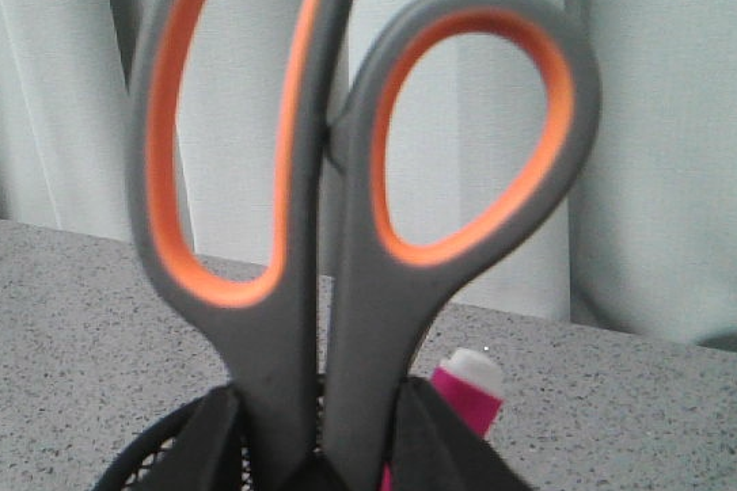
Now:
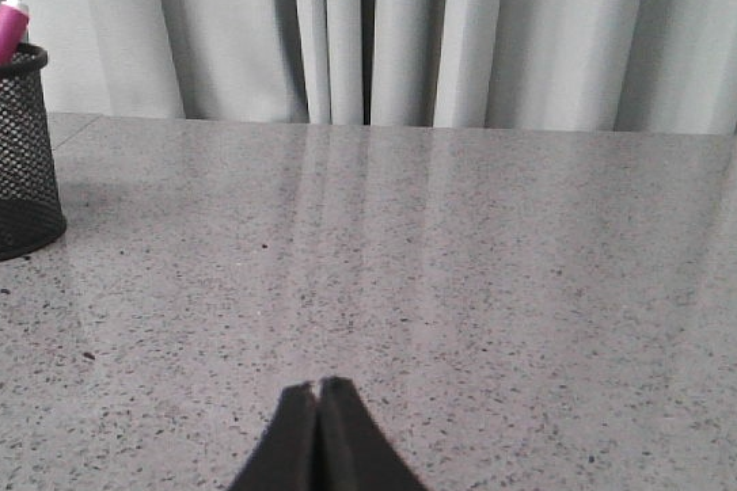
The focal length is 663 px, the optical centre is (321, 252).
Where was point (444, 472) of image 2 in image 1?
out of view
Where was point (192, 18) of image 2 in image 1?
[607, 169]
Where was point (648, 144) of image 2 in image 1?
out of view
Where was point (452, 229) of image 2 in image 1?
out of view
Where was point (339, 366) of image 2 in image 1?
out of view
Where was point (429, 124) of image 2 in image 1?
out of view
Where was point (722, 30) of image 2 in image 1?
out of view
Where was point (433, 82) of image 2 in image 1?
out of view
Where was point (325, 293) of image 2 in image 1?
out of view
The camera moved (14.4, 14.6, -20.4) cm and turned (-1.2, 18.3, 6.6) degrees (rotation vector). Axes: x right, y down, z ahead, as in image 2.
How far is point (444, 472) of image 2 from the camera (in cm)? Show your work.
Same point in image 1: out of view, so can't triangulate
Depth by eye ≈ 21.6 cm
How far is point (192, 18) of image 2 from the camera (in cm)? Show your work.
Same point in image 1: (607, 169)
Lens distortion: small
Without the rotation = (607, 169) rotated by (1.2, -18.3, -6.6) degrees = (369, 143)
Disparity in x = 369 - 192 = 177 px
Pixels from centre = 369 - 321 = 48 px
Depth = (focal length × move right - pixels from centre × move ahead) / disparity = (663 × 14.4 - 48 × (-20.4)) / 177 = (9547.2 - (-979.2)) / 177 = 10526.4 / 177 = 59.5 cm
